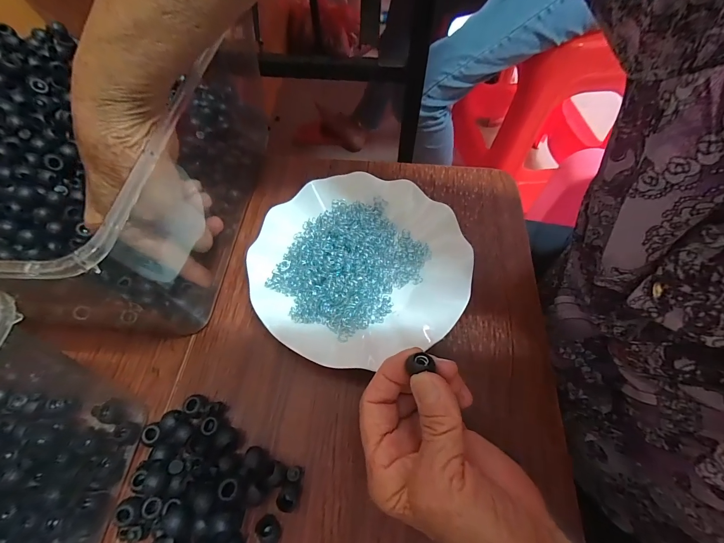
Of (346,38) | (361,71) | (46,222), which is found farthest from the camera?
(346,38)

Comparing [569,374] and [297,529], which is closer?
[297,529]

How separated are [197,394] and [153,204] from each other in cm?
14.9

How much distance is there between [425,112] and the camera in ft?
2.08

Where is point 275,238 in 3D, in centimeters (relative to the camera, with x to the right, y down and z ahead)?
(-7.8, -3.0, 29.4)

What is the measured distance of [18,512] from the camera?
0.20 meters

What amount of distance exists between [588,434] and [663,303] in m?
0.15

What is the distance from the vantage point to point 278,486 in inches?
8.24

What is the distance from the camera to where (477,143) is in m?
0.78

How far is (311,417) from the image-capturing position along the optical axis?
24.1cm

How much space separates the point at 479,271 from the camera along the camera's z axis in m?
0.30

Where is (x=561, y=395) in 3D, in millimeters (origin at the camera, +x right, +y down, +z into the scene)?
(175, 109, 286)

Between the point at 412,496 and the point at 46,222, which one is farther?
the point at 46,222

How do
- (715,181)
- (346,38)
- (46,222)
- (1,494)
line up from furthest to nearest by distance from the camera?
(346,38)
(46,222)
(1,494)
(715,181)

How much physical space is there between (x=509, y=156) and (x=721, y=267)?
724mm

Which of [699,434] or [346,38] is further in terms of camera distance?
[346,38]

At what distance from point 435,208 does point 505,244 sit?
78mm

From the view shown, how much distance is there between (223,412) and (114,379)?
9.4 cm

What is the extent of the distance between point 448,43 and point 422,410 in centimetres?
63.5

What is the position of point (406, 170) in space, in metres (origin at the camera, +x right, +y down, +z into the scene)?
(0.049, -0.112, 0.360)

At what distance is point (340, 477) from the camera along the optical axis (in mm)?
220

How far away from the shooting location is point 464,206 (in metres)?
0.33

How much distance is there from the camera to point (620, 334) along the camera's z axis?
221mm
